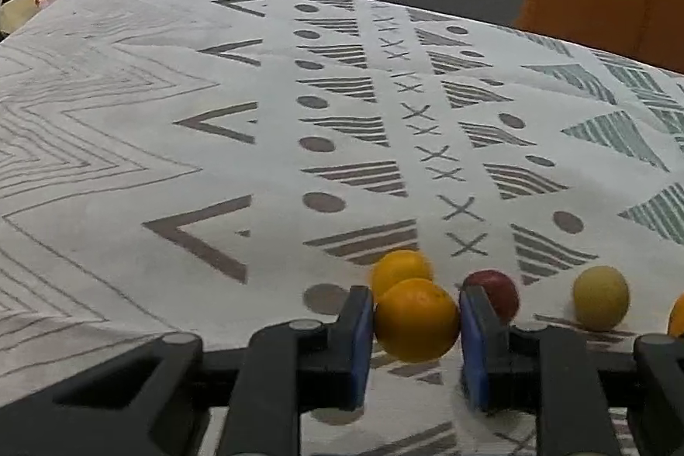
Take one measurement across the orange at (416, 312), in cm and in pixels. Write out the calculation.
True size ≈ 2.2 cm
Endpoints: (416, 278), (416, 362)
Apparent size = 362 - 278 = 84 px
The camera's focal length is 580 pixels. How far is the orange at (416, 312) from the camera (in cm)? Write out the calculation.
Depth = focal length * true size / apparent size = 580 * 2.2 / 84 = 15.2 cm
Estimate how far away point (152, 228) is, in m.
0.21
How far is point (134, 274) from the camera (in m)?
0.19
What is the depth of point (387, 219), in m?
0.25
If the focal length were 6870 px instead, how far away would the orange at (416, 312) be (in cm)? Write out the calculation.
Depth = focal length * true size / apparent size = 6870 * 2.2 / 84 = 179.9 cm
